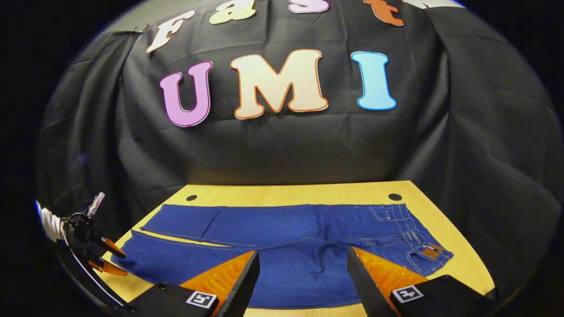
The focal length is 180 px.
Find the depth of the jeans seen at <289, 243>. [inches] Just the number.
15.8
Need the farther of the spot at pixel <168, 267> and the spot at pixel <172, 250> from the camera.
spot at pixel <172, 250>
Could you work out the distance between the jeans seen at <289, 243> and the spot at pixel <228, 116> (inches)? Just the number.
23.4
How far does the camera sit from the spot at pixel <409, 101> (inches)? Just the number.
23.6
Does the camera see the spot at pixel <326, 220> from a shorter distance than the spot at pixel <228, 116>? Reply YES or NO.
YES
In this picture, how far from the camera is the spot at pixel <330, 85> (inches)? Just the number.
25.1
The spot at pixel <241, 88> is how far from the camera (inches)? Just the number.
26.3
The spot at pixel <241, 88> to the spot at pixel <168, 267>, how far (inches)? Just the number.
29.2
